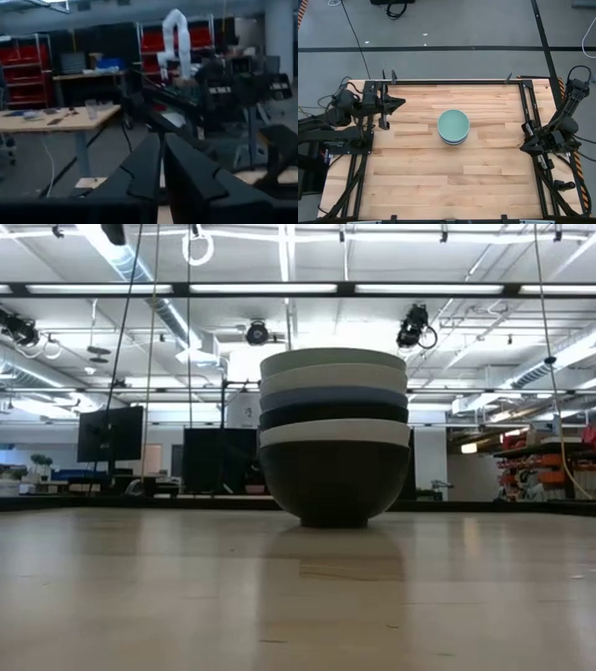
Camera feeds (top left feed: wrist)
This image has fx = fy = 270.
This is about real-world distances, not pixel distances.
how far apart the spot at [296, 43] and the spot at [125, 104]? Around 507 cm.
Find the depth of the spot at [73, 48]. The depth is 495 cm.
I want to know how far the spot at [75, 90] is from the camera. It's about 477 cm away.
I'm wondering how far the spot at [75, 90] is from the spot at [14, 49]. Roughly 142 cm in a straight line.
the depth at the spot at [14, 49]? I'd estimate 486 cm.
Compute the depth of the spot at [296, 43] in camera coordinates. Roughly 493 cm.
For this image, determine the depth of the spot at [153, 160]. Close to 8 cm.
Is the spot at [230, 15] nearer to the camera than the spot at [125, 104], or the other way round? It's the spot at [125, 104].
